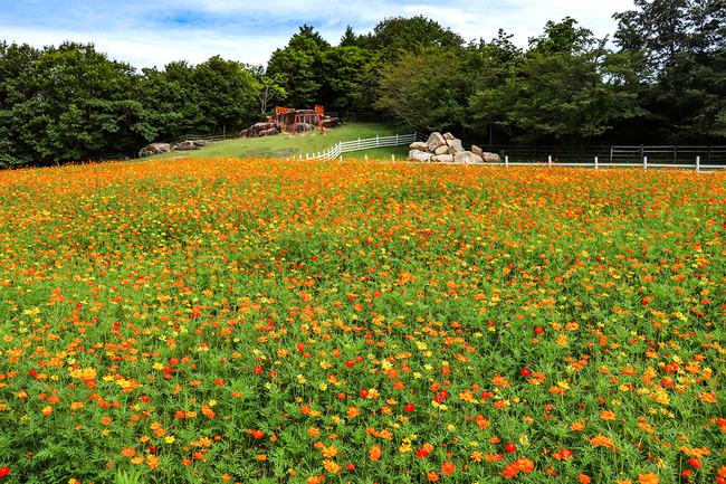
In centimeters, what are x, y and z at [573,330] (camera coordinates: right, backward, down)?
(246, -497, 103)

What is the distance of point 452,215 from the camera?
903 centimetres

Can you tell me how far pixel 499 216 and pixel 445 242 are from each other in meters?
1.95

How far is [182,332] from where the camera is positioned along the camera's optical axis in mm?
4430

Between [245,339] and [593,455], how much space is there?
10.9ft

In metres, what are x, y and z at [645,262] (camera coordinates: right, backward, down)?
(4.36, -6.59, 0.31)

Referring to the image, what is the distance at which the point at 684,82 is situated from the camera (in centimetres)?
2617

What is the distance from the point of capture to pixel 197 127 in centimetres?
4825

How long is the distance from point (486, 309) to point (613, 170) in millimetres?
11457

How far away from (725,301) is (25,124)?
4762cm

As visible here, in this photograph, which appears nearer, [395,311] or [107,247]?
[395,311]

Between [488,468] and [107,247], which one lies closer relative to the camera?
[488,468]

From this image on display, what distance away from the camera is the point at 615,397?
3652mm

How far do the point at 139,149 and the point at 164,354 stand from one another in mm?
44590

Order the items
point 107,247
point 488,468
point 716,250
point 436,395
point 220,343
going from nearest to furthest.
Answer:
point 488,468
point 436,395
point 220,343
point 716,250
point 107,247

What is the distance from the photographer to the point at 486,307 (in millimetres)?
5355

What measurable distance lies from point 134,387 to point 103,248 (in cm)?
584

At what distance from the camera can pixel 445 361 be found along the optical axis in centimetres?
406

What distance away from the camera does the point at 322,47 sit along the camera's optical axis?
69.0 metres

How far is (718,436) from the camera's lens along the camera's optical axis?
3217mm

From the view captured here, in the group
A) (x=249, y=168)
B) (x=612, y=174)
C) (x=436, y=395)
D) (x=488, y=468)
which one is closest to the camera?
(x=488, y=468)

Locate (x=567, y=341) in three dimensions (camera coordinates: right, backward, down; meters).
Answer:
(2.17, -4.52, 1.05)

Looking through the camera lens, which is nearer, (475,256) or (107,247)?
(475,256)
